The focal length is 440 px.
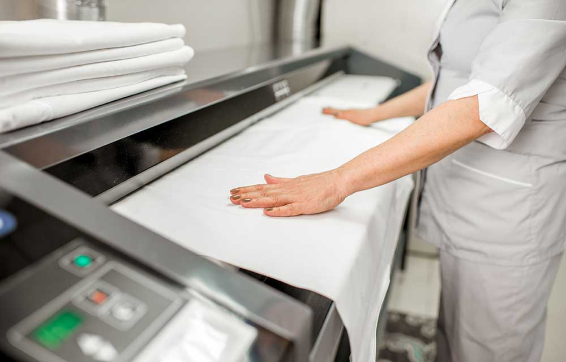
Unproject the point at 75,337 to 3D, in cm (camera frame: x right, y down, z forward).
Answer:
(-19, 14, 40)

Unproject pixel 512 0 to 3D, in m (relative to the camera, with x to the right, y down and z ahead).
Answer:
(0.45, -0.36, 0.87)

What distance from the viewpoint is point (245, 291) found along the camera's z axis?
1.51 feet

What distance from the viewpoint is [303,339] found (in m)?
0.44

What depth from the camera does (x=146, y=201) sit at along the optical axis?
2.65 ft

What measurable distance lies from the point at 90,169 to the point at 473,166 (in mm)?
906

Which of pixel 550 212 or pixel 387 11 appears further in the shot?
pixel 387 11

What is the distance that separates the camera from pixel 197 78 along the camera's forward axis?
3.57 feet

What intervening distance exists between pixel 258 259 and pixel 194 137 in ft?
1.45

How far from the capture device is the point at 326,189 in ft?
2.66

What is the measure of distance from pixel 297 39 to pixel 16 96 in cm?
217

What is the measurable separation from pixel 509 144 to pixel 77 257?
89 cm

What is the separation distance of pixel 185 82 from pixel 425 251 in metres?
2.20

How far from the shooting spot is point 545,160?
3.47 feet

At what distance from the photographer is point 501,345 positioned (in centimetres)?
122

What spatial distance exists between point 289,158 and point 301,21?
1821mm

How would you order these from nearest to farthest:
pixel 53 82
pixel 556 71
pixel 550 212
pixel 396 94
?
pixel 53 82
pixel 556 71
pixel 550 212
pixel 396 94

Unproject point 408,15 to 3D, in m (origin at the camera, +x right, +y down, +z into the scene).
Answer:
(0.71, -0.93, 2.47)

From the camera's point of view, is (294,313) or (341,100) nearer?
(294,313)

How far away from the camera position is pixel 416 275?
2.57 meters

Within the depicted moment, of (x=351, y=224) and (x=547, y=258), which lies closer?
(x=351, y=224)

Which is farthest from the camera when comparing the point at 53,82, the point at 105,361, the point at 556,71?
the point at 556,71

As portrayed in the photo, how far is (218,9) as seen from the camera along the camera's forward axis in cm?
196
